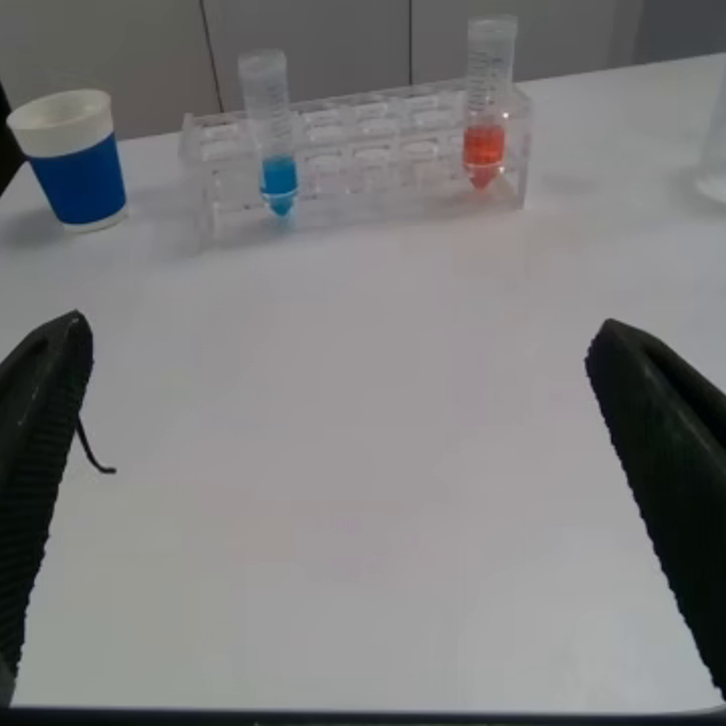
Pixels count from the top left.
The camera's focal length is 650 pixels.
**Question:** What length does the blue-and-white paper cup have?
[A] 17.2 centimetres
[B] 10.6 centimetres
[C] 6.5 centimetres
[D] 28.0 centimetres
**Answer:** [B]

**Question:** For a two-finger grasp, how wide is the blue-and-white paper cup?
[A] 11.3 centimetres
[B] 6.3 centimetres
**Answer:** [B]

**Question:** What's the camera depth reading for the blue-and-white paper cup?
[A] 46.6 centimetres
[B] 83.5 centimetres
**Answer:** [A]

